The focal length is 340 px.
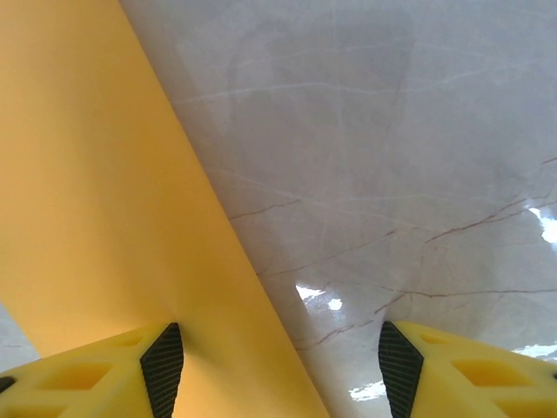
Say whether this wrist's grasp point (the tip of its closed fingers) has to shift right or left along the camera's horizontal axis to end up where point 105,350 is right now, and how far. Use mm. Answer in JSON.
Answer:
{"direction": "left", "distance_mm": 38}

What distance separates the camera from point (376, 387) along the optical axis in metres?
0.099

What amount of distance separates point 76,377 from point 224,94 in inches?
2.67

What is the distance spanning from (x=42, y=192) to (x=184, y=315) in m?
0.052

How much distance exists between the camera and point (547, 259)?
78 mm

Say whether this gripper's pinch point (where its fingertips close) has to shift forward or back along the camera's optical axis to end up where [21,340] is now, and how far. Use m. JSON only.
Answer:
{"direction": "forward", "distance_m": 0.023}

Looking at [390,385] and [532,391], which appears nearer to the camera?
[532,391]

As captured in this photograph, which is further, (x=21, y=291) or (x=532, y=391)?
(x=21, y=291)

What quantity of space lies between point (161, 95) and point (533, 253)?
0.093 meters

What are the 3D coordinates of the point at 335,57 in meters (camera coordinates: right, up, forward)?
(0.013, 0.031, 0.070)

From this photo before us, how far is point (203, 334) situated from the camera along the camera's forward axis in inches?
3.91

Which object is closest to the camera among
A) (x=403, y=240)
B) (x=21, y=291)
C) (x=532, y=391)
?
(x=532, y=391)

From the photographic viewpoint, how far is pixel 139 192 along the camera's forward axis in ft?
0.285

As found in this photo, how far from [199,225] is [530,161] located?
7.6 cm

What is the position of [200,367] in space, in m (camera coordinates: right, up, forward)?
(-0.023, -0.048, 0.104)

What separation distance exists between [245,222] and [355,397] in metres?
0.063

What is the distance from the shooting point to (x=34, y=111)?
3.32 inches

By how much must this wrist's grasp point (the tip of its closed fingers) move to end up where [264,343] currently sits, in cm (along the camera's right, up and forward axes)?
(-0.4, -0.3, 0.4)

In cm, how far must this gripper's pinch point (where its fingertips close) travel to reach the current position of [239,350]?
1.4

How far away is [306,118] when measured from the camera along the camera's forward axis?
0.075m

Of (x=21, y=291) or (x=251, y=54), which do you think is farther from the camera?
(x=21, y=291)

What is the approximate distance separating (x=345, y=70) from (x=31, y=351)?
13.4 centimetres

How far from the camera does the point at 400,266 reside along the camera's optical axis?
8.4 cm

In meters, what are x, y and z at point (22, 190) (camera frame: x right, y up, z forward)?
(-0.069, 0.006, 0.093)

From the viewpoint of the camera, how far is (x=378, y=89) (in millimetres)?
71

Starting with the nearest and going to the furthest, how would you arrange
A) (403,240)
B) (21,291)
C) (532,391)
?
1. (532,391)
2. (403,240)
3. (21,291)

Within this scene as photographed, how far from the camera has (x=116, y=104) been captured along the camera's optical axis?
0.263 feet
